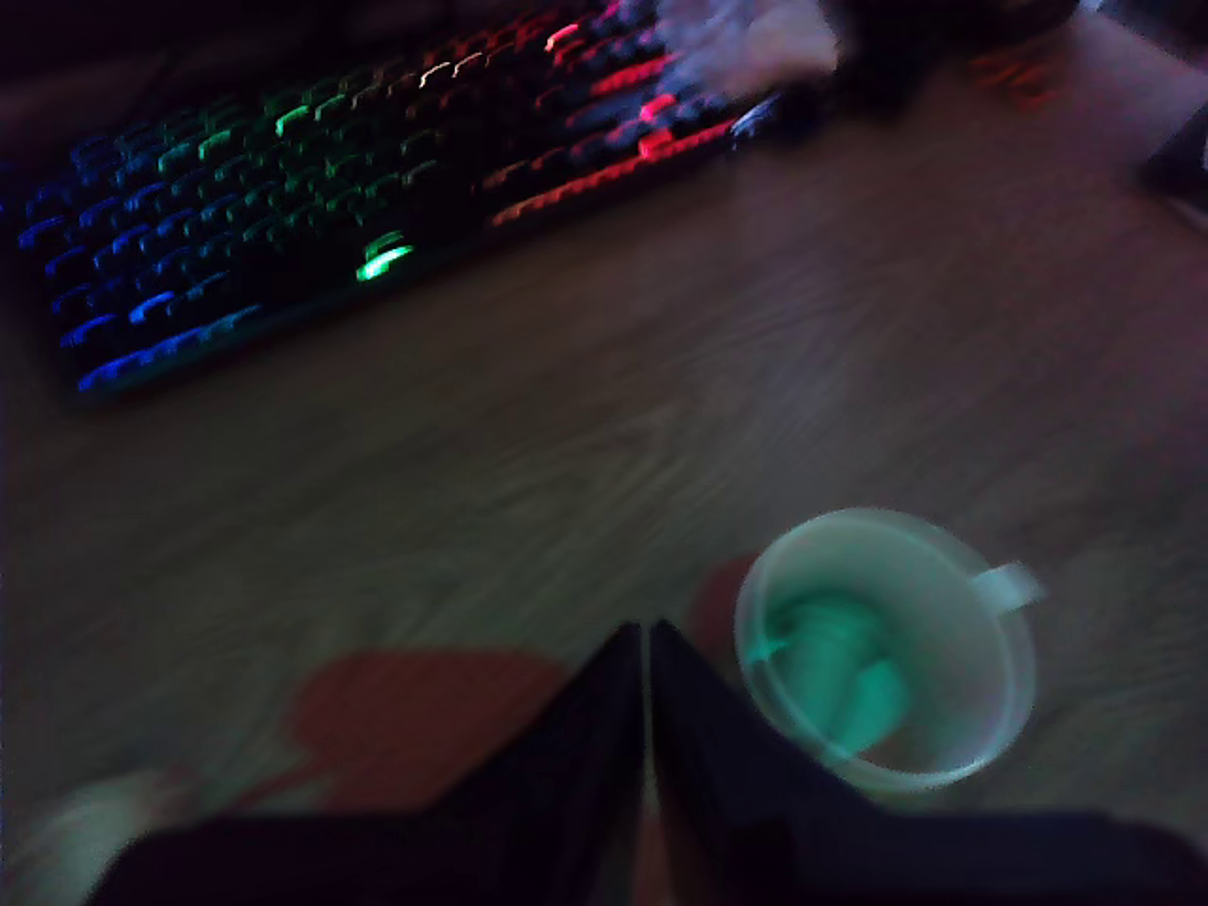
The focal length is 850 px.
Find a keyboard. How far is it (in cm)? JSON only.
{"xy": [195, 231], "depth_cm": 36.9}
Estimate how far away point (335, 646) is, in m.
0.313
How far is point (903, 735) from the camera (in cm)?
30.9
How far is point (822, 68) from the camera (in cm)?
49.5
